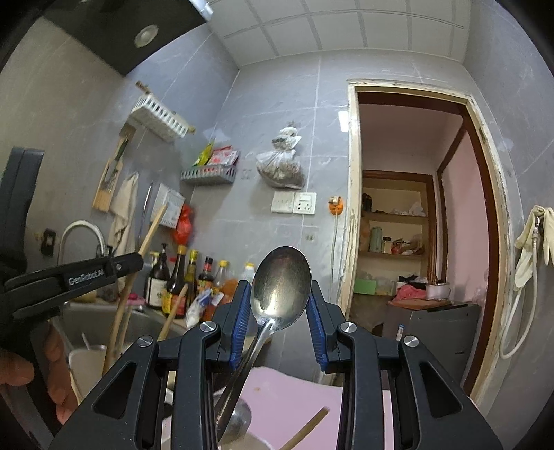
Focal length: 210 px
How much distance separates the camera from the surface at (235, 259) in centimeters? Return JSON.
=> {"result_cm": 84.5}
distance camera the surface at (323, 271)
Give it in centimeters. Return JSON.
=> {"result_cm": 72.0}
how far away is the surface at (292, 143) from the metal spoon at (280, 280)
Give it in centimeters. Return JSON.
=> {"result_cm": 77.7}
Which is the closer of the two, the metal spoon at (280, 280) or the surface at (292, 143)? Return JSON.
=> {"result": "metal spoon at (280, 280)"}
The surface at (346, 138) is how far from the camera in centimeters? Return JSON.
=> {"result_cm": 80.7}
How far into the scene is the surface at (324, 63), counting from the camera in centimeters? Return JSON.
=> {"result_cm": 96.8}
